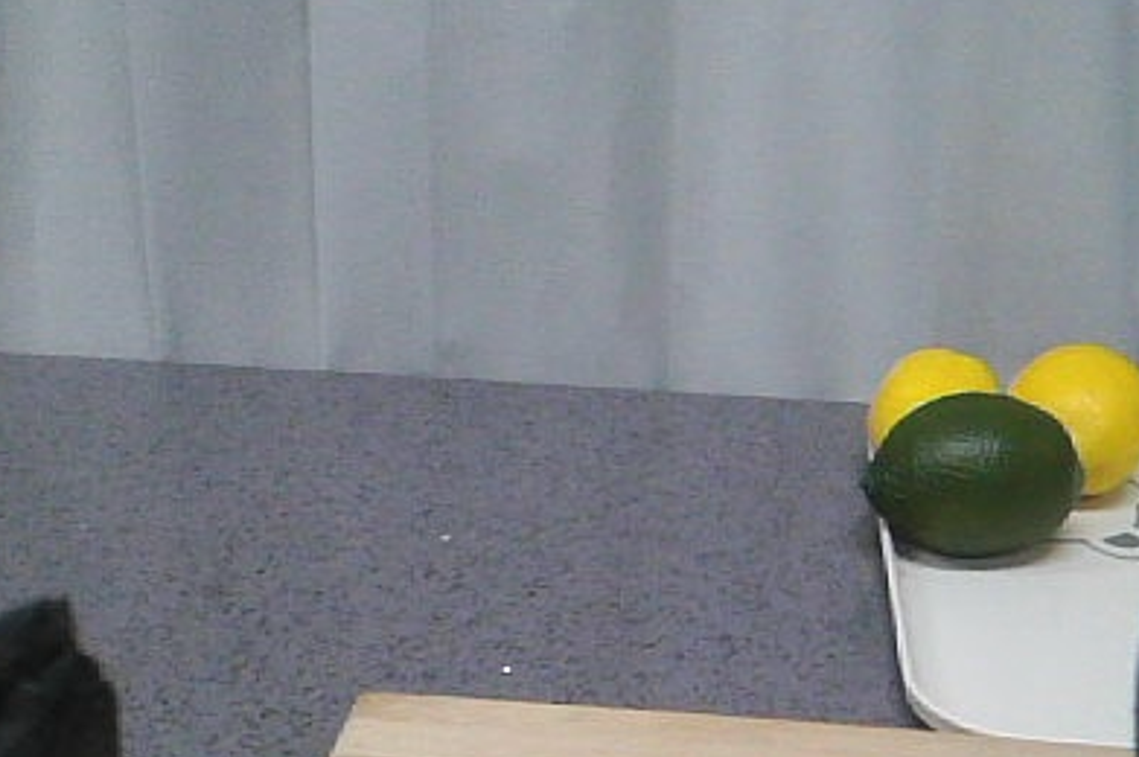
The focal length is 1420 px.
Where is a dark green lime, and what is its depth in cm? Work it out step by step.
Location: (974, 478)
Edges: (891, 434), (1063, 520)
Size in the image = sqrt((1063 - 891)**2 + (520 - 434)**2) = 192 px
Physical size ~ 7.6 cm
Distance = focal length * physical size / size in the image = 1420 * 7.6 / 192 = 56.2 cm
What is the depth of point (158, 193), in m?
0.73
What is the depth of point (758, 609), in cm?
55.2
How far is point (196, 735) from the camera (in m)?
0.47
